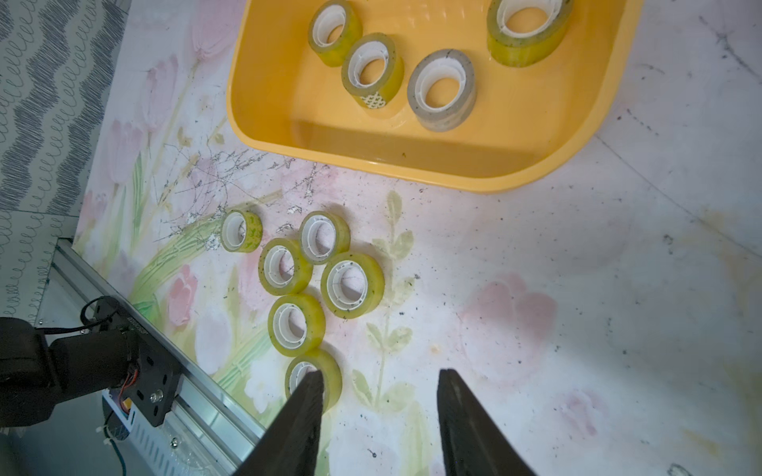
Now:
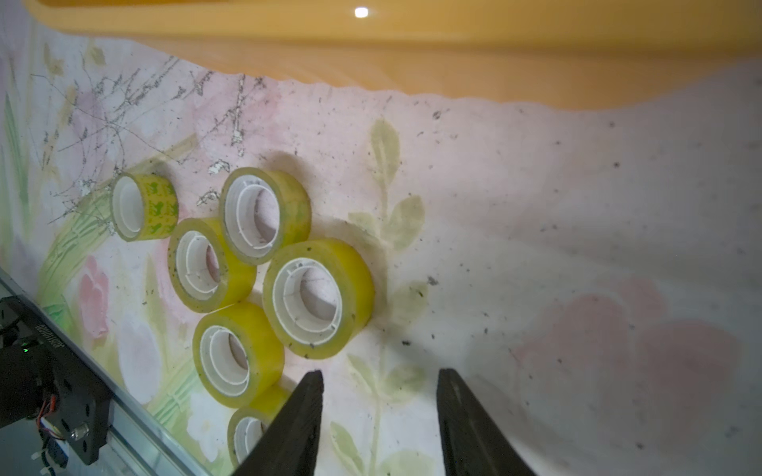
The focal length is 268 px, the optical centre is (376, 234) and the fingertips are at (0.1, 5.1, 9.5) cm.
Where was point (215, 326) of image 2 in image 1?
[286, 303]
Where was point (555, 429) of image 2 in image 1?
[480, 358]
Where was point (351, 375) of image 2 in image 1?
[368, 336]
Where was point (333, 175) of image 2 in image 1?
[364, 217]
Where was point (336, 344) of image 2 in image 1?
[362, 309]
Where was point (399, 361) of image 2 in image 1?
[397, 325]
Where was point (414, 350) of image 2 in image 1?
[406, 318]
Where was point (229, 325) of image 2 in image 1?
[295, 302]
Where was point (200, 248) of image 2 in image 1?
[279, 257]
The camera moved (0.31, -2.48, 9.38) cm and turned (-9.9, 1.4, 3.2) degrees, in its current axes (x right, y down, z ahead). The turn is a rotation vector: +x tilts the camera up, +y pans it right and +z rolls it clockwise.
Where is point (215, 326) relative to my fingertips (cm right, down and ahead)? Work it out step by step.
Match in image 1: (286, 303)
Lens distortion: small
With the camera's turn undone = (286, 303) rotated by (9.9, -1.4, -3.2) degrees = (284, 261)
Disparity in x = 284 − 215 = 69 px
Pixels from centre = 284 − 376 = -92 px
Depth = (focal length × move right − pixels from centre × move ahead) ÷ disparity = (268 × 0.31 − (-92) × 9.38) ÷ 69 = (83.08 − (-862.96)) ÷ 69 = 946.04 ÷ 69 = 13.7 cm
Right of the camera ≈ -8.2 cm
Down from the camera ≈ 4.4 cm
Offset = (right, down, depth) − fingertips = (-8.2, 4.4, 13.7) − (0.1, 5.1, 9.5) = (-8.3, -0.7, 4.2) cm
Between the fingers? no
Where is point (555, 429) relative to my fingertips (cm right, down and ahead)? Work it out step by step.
Match in image 1: (480, 358)
Lens distortion: small
With the camera's turn undone = (480, 358) rotated by (9.9, -1.4, -3.2) degrees = (472, 299)
Disparity in y = 299 − 429 = -130 px
Pixels from centre = 299 − 234 = 65 px
Depth = (focal length × move down − pixels from centre × move ahead) ÷ disparity = (268 × (-2.48) − 65 × 9.38) ÷ (-130) = (-664.64 − 609.7) ÷ (-130) = -1274.34 ÷ (-130) = 9.8 cm
Right of the camera ≈ 6.6 cm
Down from the camera ≈ 6.7 cm
Offset = (right, down, depth) − fingertips = (6.6, 6.7, 9.8) − (0.1, 5.1, 9.5) = (6.5, 1.6, 0.3) cm
Between the fingers? no
